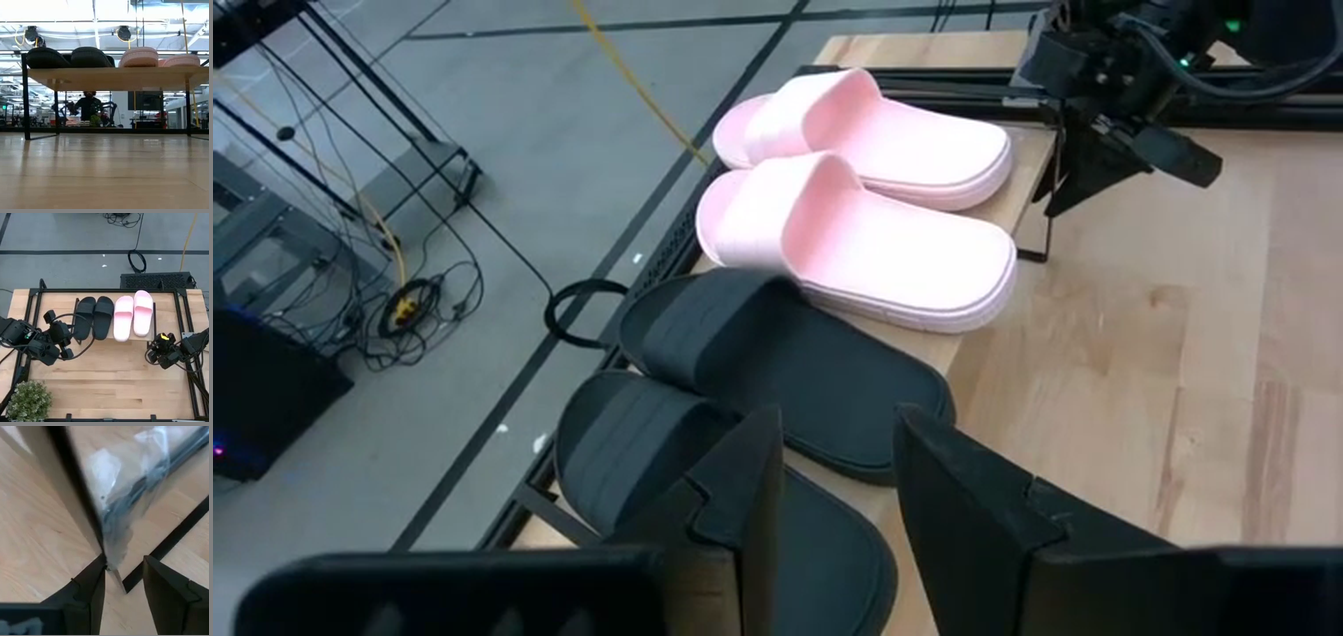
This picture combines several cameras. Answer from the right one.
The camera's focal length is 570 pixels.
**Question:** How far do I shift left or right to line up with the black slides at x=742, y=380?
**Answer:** 3.5 cm left

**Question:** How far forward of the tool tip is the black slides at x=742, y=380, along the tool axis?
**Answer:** 22.4 cm

